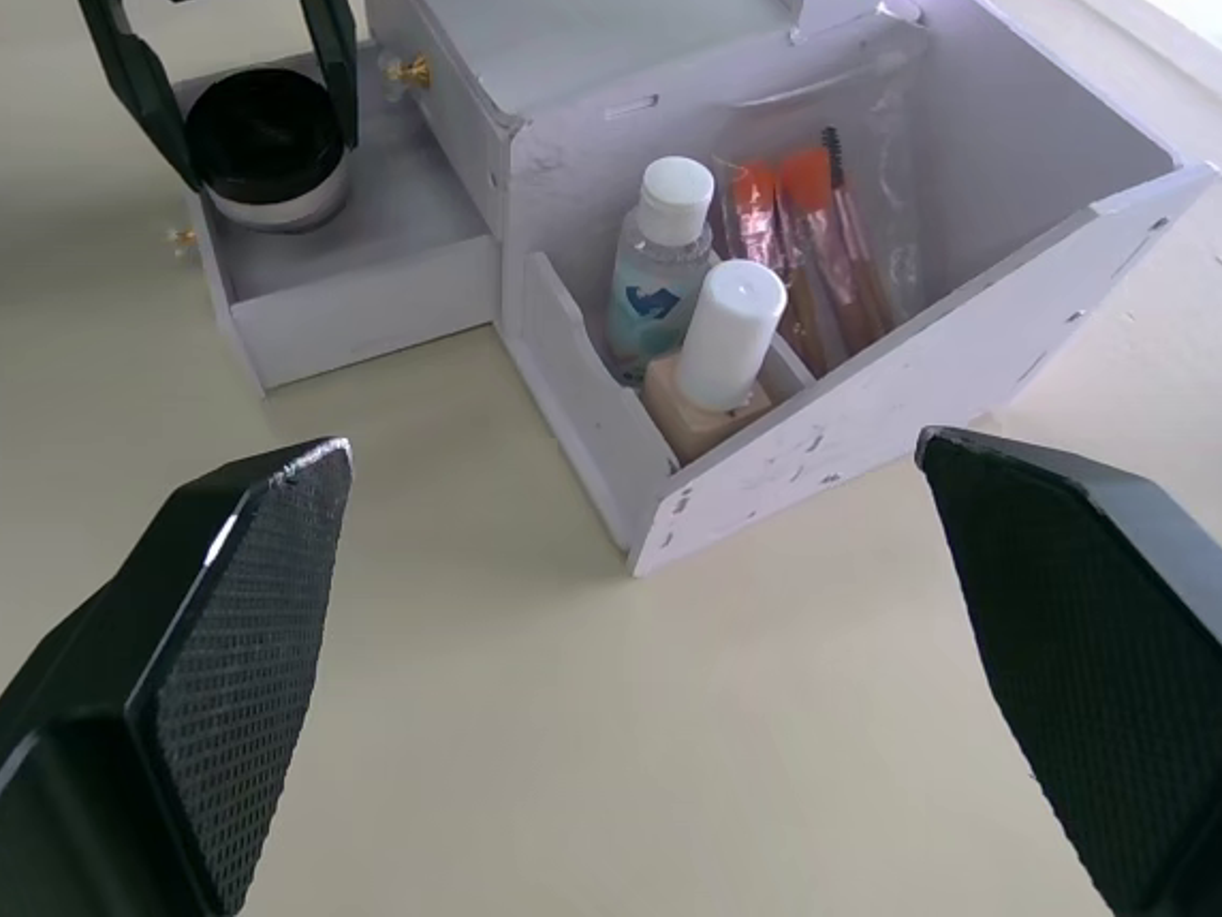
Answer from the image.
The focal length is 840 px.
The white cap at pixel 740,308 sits 25.5 centimetres from the camera.
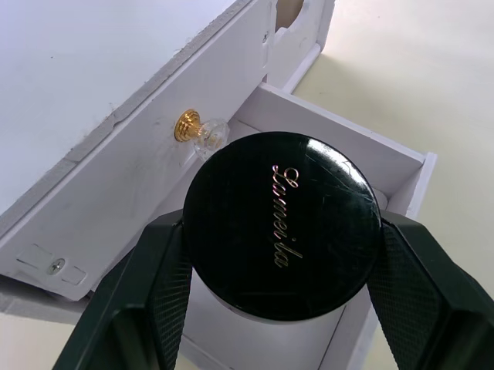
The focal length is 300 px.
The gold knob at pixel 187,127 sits 11.5 centimetres from the camera.
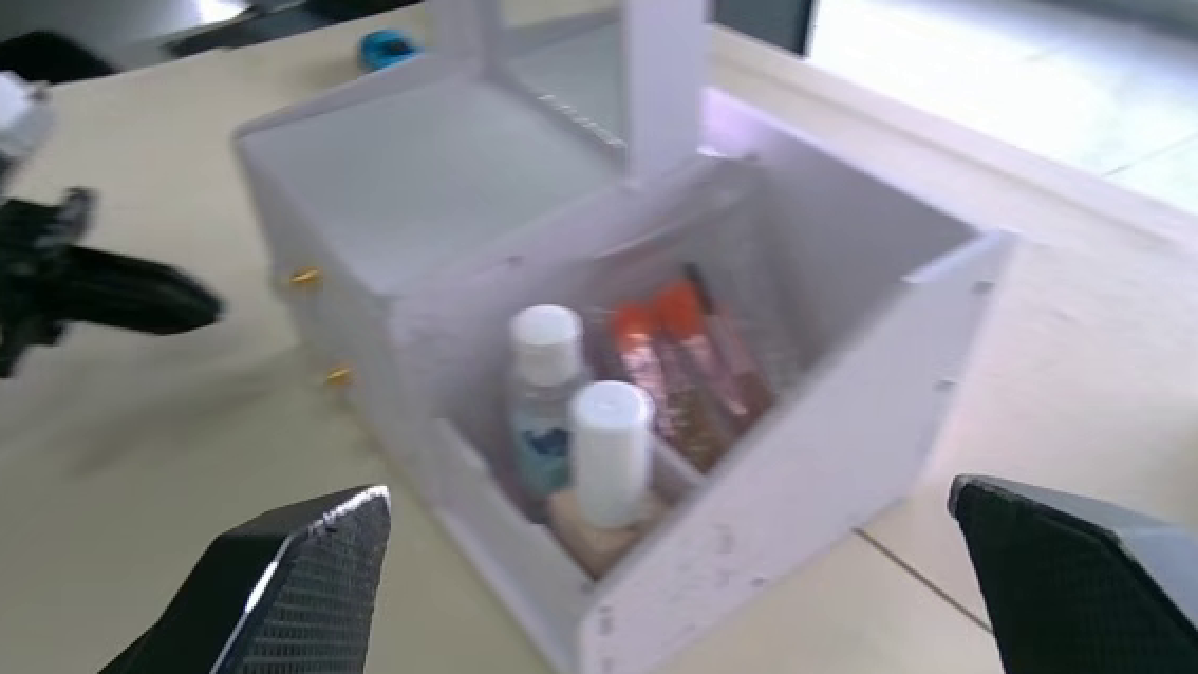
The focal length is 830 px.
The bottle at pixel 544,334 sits 30.9 centimetres from the camera.
